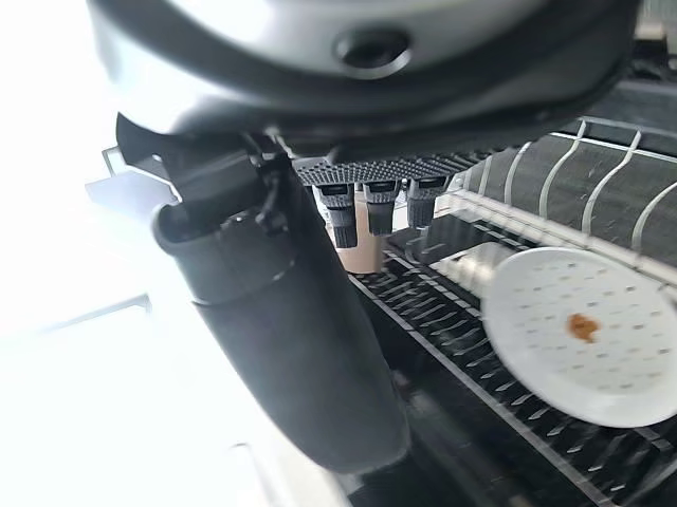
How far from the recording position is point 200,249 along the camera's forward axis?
63 millimetres

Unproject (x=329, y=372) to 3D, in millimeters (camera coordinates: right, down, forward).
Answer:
(-2, 27, 80)

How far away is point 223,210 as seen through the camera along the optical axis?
0.210ft

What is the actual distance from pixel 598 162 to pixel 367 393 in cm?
73.1

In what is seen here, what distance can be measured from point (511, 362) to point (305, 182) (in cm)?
38.6

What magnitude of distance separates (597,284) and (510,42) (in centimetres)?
36.6

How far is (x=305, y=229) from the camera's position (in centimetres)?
7.1

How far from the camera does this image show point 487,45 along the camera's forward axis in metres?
0.046

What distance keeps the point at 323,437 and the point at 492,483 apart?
318mm

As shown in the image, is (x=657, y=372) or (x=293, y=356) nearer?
(x=293, y=356)

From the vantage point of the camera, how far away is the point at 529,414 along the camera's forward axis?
35.7 cm

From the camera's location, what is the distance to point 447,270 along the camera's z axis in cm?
55.4

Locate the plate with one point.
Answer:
[587, 333]

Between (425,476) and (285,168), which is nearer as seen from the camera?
(285,168)

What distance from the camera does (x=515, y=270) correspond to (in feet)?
1.165

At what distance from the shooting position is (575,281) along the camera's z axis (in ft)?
1.090

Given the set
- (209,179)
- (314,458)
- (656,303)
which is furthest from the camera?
(656,303)

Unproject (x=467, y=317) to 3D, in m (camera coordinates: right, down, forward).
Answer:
(0.190, 0.078, 0.470)
